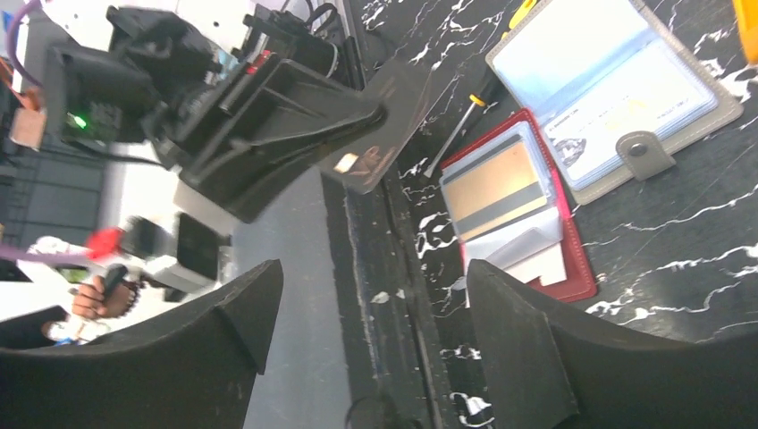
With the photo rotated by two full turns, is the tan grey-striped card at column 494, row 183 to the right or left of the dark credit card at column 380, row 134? Right
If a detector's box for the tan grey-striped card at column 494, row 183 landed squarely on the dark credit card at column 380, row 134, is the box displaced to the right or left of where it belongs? Left
